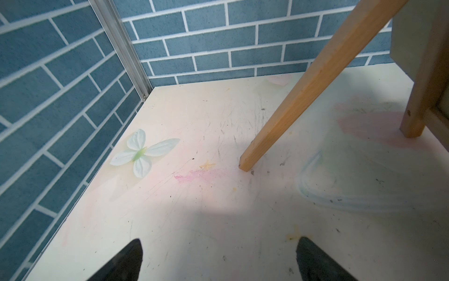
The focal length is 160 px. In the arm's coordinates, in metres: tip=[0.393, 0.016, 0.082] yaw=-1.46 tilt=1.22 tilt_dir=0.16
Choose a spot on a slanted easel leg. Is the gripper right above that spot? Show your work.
Slanted easel leg: pixel (371, 14)
Going straight down, the gripper lands at: (228, 263)
Offset right in the image ≈ 0.090 m
Offset up in the image ≈ 0.076 m
Image right, in the arm's axes = (cos(yaw), sin(yaw)) = (cos(-1.46), sin(-1.46)) = (0.111, -0.994)
Image up, in the arm's axes = (-sin(yaw), cos(yaw)) = (0.994, 0.111)
Move = offset right × image right + offset up × image up = 0.090 × (0.111, -0.994) + 0.076 × (0.994, 0.111) = (0.086, -0.081) m
New position = tip + move = (0.393, 0.016) + (0.086, -0.081) = (0.479, -0.065) m
Length of the move = √(0.086² + (-0.081)²) = 0.118 m
Lined up (within 0.02 m)? 0.118 ≥ 0.02, so no
